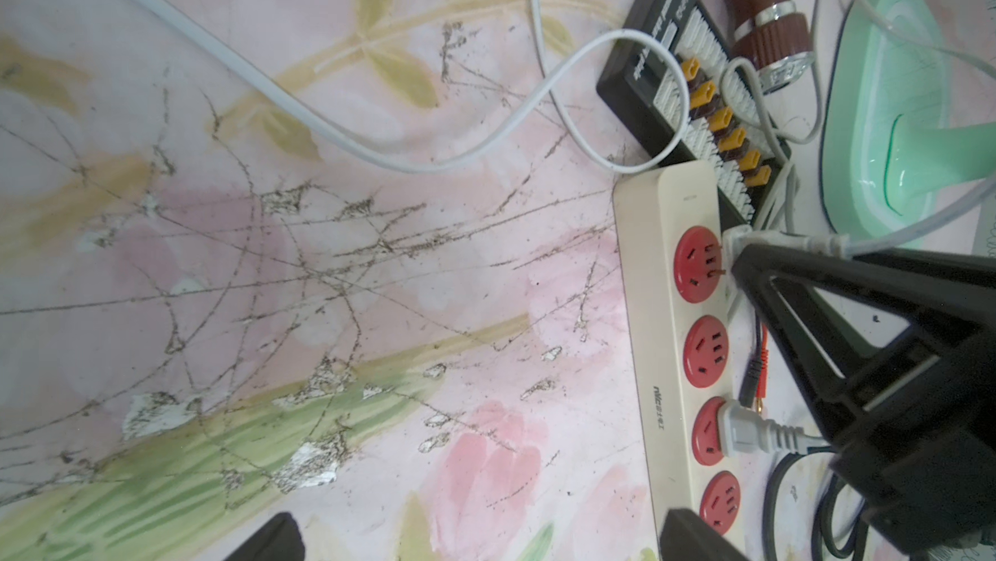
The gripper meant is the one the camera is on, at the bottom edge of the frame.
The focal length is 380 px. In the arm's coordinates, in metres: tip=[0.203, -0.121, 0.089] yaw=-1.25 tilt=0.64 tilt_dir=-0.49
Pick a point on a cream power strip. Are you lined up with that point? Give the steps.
Cream power strip: pixel (665, 202)
Going straight down, the gripper lands at: (400, 437)
Gap right in the image ≈ 0.122 m
Gap up in the image ≈ 0.098 m
Image right, in the arm's axes = (cos(yaw), sin(yaw)) = (cos(-1.25), sin(-1.25)) = (0.315, -0.949)
Image up, in the arm's axes = (-sin(yaw), cos(yaw)) = (0.949, 0.315)
Move = gap right * image right + gap up * image up = 0.122 * (0.315, -0.949) + 0.098 * (0.949, 0.315) = (0.131, -0.085) m
Target = tip + move = (0.203, -0.121) + (0.131, -0.085) = (0.334, -0.206) m
Length of the move = sqrt(0.131^2 + (-0.085)^2) = 0.156 m
Lined up (within 0.02 m)? 0.156 >= 0.02, so no
